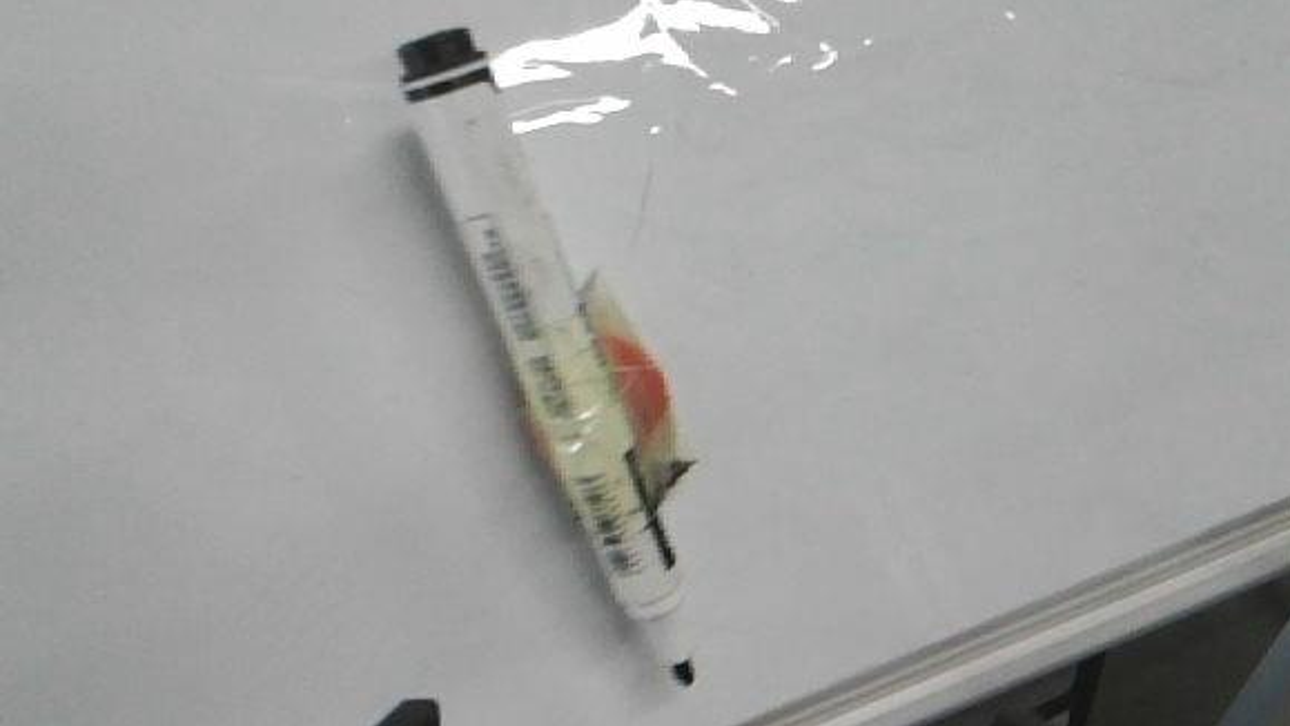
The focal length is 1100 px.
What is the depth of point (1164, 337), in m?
0.260
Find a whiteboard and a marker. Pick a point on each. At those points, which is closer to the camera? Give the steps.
Whiteboard: at (1003, 270), depth ≈ 24.4 cm
Marker: at (468, 136), depth ≈ 18.0 cm
Depths: 18.0 < 24.4
Closer to the camera: marker
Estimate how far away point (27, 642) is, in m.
0.214
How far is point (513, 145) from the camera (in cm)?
18.4
